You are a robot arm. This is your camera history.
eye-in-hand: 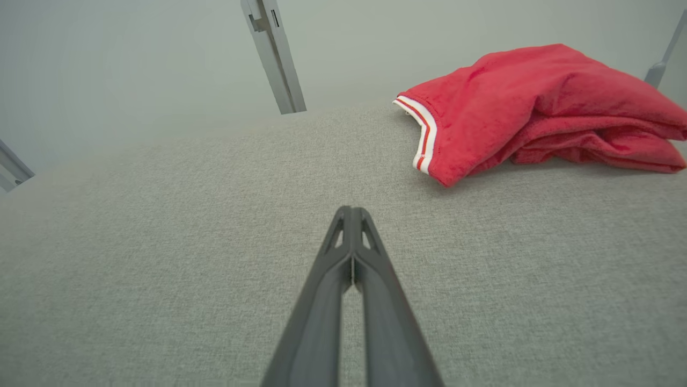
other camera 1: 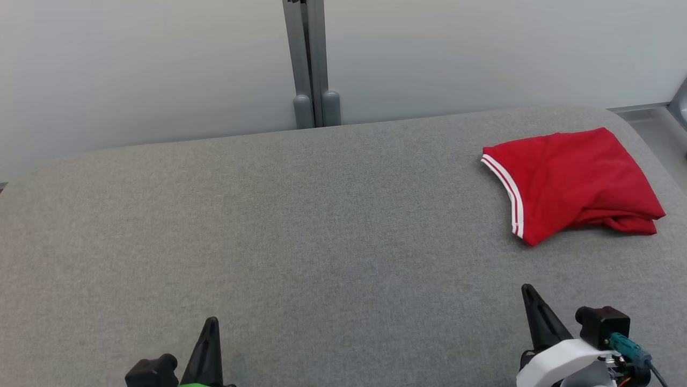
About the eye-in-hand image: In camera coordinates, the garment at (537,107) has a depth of 191 millimeters.
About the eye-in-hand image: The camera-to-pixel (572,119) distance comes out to 191 millimeters.
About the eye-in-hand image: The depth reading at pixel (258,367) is 151 millimeters.
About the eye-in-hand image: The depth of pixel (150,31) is 617 millimeters.
